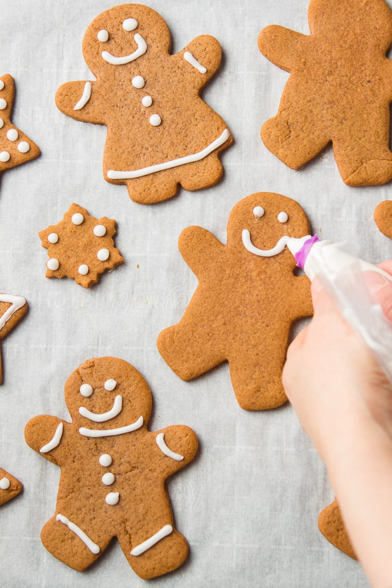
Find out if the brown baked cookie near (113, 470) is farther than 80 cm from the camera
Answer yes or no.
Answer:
no
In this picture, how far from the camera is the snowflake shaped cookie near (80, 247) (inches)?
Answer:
14 in
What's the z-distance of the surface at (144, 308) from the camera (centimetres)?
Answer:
36 cm
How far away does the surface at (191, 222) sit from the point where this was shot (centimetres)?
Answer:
36 cm
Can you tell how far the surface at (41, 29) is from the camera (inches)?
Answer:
15 in
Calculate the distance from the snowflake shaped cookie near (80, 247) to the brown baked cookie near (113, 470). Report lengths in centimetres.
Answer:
9 cm
